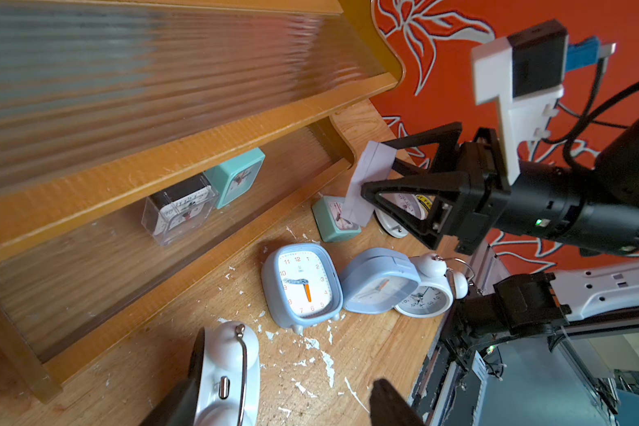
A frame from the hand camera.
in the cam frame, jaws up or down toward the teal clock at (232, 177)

Up.

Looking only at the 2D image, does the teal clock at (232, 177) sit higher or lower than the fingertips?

Higher.

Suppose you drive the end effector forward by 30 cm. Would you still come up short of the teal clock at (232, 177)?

Nope.

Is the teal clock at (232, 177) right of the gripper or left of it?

Left.

